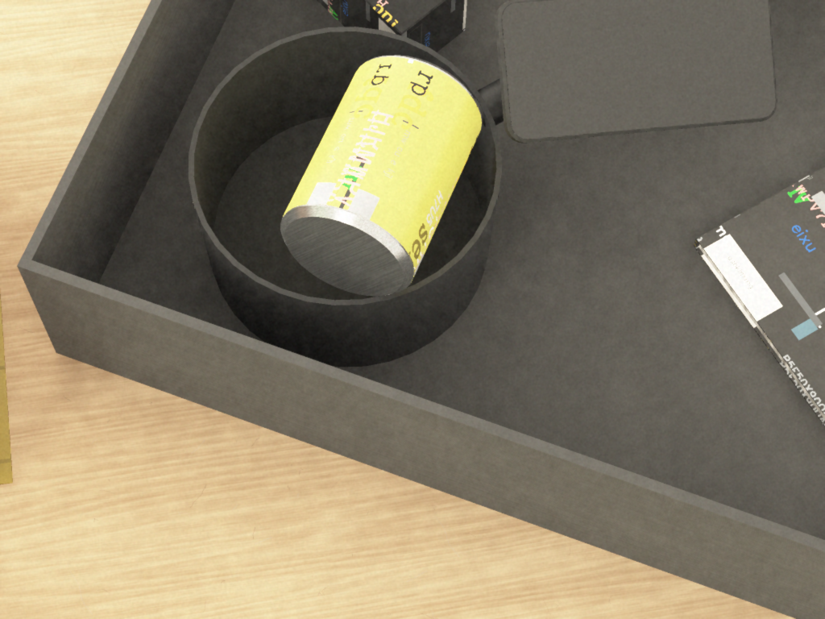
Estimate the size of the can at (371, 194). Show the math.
Physical size ≈ 12.7 cm
Opposite edges: (331, 284), (431, 63)
Size in the image = √((431 − 331)² + (284 − 63)²) = 243 px
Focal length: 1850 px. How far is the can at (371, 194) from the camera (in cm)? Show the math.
Depth = focal length × physical size / size in the image = 1850 × 12.7 / 243 = 96.7 cm
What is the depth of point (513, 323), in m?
1.067
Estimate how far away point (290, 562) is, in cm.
101.3
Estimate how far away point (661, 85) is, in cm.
100.6
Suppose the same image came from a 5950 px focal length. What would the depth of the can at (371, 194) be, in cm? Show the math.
Depth = focal length × physical size / size in the image = 5950 × 12.7 / 243 = 311.0 cm
